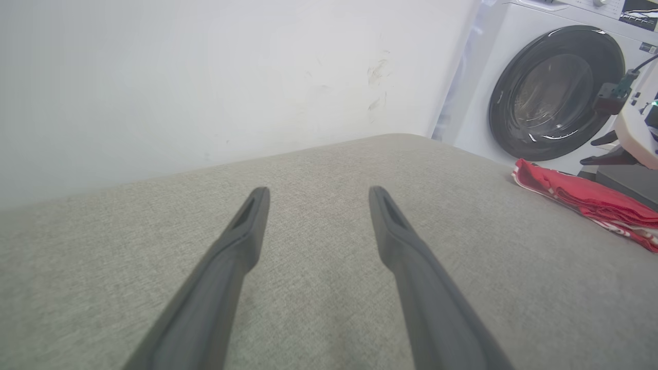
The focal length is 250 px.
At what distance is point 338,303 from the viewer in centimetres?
14.8

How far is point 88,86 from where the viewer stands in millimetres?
301

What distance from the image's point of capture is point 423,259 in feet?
0.23

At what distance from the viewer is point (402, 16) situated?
65.0cm

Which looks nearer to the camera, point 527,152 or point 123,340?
point 123,340

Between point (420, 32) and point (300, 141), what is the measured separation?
19.52 inches

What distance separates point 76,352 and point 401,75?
82.4 cm

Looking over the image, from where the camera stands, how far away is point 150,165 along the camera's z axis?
0.39 metres

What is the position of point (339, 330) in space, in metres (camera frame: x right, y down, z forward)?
(0.005, 0.084, 0.134)

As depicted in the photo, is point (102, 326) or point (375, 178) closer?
point (102, 326)

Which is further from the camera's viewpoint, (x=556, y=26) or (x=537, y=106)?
(x=537, y=106)

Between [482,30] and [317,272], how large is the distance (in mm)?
1047

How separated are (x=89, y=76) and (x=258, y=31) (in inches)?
9.87

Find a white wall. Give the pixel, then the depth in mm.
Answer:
(206,77), 397 mm

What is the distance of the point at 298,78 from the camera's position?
0.52 m

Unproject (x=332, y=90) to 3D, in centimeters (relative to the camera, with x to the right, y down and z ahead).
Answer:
(0.5, -20.1, 59.5)

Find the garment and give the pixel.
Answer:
(591, 202)

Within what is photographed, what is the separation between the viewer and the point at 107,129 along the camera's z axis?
0.33 metres

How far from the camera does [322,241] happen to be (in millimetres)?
194
